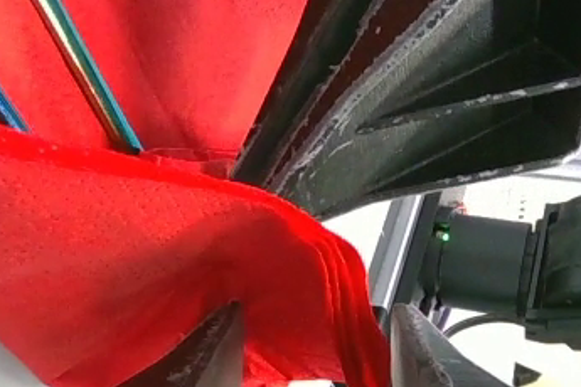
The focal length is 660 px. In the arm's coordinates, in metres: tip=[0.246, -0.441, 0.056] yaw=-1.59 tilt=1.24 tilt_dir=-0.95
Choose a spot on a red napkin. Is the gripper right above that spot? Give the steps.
Red napkin: at (85, 251)
Where the gripper would land: (141, 291)
Offset right in the image ≈ -0.040 m
Offset up in the image ≈ 0.024 m
Image right, in the arm's axes = (cos(yaw), sin(yaw)) = (cos(-1.59), sin(-1.59)) = (-0.019, -1.000)
Image up, in the arm's axes = (-sin(yaw), cos(yaw)) = (1.000, -0.019)
Move = offset right × image right + offset up × image up = -0.040 × (-0.019, -1.000) + 0.024 × (1.000, -0.019) = (0.025, 0.040) m
Target = tip + move = (0.246, -0.441) + (0.025, 0.040) = (0.271, -0.401) m
Distance to move = √(0.025² + 0.040²) = 0.047 m
Lined up (within 0.02 m)? 0.047 ≥ 0.02, so no
